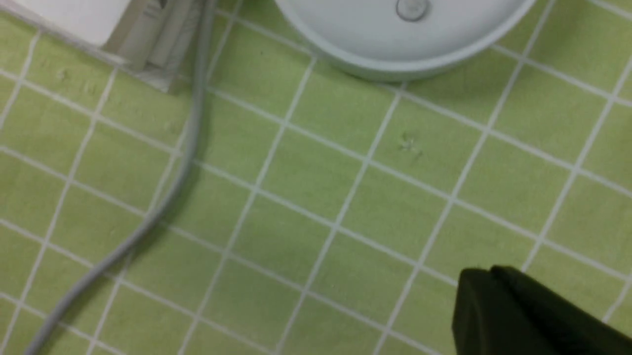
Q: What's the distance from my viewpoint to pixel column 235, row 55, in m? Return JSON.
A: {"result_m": 0.236}
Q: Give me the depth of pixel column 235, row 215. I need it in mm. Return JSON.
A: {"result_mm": 241}
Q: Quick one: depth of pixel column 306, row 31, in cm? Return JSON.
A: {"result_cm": 20.6}
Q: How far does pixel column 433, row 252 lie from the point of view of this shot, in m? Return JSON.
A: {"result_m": 0.236}
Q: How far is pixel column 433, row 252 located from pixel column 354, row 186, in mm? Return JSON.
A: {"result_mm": 55}
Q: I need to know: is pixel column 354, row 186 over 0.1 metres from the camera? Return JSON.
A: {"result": true}
